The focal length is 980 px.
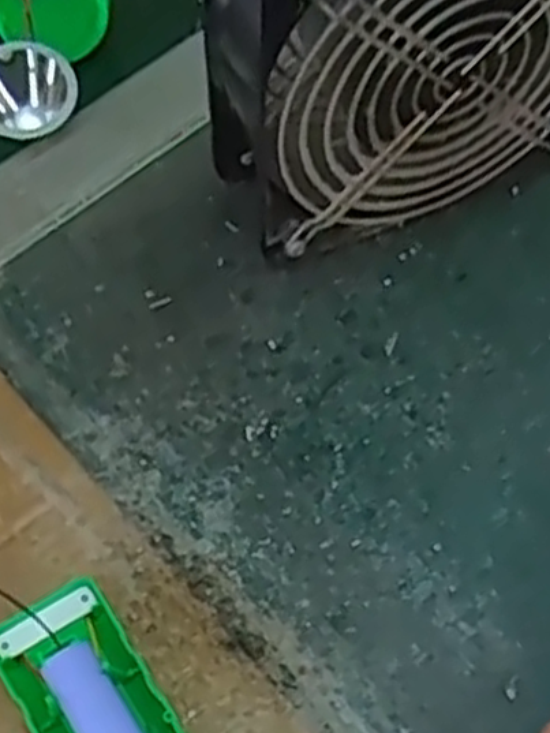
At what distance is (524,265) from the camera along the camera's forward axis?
0.401 metres

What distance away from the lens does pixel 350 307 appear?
393 millimetres

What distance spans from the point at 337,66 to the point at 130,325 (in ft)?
0.414

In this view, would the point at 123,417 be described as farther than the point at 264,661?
Yes

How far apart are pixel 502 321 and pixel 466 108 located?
0.081 meters

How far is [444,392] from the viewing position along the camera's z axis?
14.85 inches

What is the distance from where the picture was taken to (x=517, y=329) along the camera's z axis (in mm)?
388

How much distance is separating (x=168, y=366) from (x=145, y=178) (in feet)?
0.273

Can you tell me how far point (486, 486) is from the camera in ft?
1.186

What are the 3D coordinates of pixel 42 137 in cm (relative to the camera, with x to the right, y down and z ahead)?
(-9.4, -9.1, 41.2)

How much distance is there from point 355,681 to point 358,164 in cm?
18.0

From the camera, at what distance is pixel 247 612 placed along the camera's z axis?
33.7cm

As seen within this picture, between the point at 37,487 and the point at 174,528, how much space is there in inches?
2.02

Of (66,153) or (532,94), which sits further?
(66,153)

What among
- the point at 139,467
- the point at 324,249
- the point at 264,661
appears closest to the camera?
the point at 264,661

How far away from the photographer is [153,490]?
357mm

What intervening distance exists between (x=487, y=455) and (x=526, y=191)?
0.113 meters

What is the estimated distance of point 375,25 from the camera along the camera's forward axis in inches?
12.06

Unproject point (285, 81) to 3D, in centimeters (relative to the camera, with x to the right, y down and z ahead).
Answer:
(0.3, -8.6, 32.1)

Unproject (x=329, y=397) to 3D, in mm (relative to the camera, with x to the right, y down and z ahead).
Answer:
(21, 13, 375)

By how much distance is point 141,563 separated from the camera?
33.8cm

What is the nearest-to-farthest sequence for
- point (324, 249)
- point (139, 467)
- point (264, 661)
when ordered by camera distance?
point (264, 661) → point (139, 467) → point (324, 249)

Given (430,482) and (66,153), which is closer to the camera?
(430,482)
